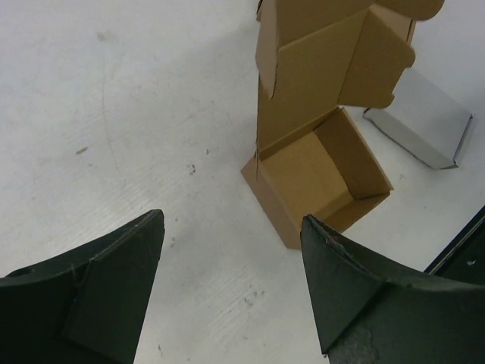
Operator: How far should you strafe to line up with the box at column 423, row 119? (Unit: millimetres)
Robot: Right 227 millimetres
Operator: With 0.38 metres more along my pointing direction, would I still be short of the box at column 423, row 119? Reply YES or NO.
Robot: NO
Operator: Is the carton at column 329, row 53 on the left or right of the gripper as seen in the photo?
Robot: Right
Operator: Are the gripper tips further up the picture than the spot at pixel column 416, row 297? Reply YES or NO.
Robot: YES
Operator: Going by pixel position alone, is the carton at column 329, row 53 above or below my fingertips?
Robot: Above
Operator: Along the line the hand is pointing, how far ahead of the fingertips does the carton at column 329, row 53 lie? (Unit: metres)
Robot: 0.130 metres
